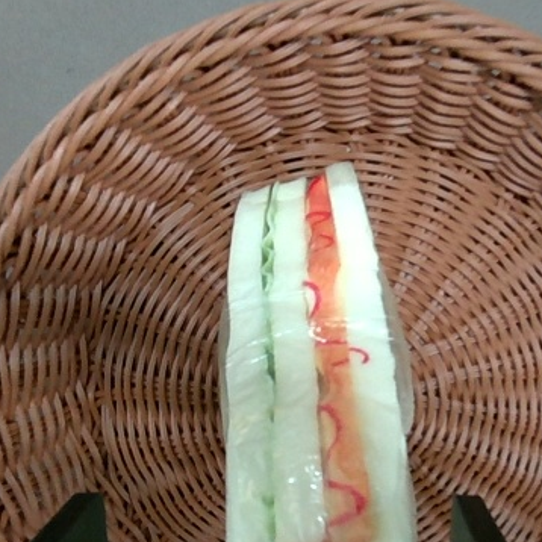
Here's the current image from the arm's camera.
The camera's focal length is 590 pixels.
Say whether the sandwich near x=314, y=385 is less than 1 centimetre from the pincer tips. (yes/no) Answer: no
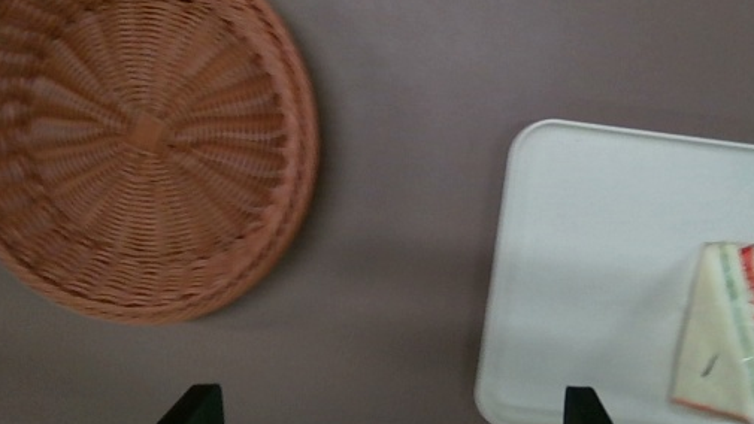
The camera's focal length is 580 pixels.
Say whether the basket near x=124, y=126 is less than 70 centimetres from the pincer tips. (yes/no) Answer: yes
